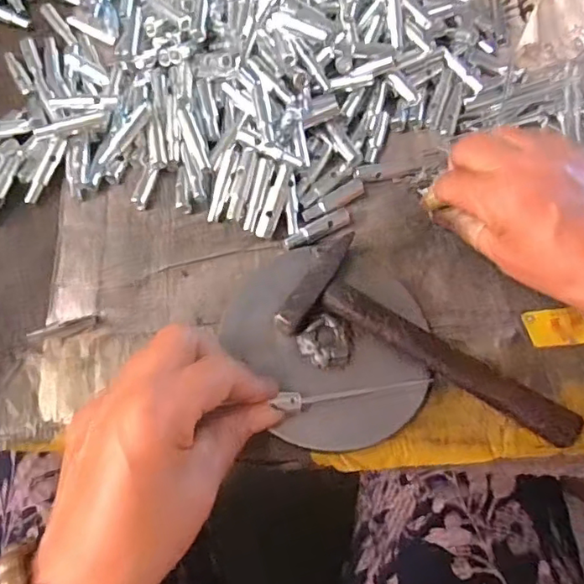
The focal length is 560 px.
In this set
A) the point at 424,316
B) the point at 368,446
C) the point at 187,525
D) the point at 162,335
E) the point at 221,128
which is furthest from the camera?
the point at 221,128

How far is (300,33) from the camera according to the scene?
0.422m

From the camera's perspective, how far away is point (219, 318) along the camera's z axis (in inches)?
13.86

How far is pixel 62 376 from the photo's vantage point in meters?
0.325

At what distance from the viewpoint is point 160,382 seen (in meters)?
0.266

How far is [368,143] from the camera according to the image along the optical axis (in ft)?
1.376

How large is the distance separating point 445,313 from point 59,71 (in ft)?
1.131

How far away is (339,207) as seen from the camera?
1.292 feet

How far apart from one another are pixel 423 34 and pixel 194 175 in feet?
0.713

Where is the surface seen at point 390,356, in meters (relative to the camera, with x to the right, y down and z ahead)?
(0.059, 0.038, 0.347)

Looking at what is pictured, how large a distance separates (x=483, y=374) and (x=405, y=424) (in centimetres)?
5.5

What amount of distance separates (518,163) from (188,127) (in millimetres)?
215

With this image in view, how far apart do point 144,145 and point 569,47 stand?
1.201 ft

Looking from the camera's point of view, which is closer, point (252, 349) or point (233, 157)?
point (252, 349)

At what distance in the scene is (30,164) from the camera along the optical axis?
381 mm

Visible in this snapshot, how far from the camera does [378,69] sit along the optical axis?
418 millimetres

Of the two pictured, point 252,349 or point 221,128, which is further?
point 221,128

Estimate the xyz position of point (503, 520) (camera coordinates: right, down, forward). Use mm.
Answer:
(160, 173, 455)

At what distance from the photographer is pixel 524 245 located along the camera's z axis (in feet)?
1.074

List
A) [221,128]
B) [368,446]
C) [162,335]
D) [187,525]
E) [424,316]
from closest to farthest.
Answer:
[187,525] → [162,335] → [368,446] → [424,316] → [221,128]

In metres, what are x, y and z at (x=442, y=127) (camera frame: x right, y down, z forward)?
(0.117, -0.130, 0.434)

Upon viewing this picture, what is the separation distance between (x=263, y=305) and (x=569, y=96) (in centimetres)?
29.4

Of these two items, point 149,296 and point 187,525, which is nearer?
point 187,525
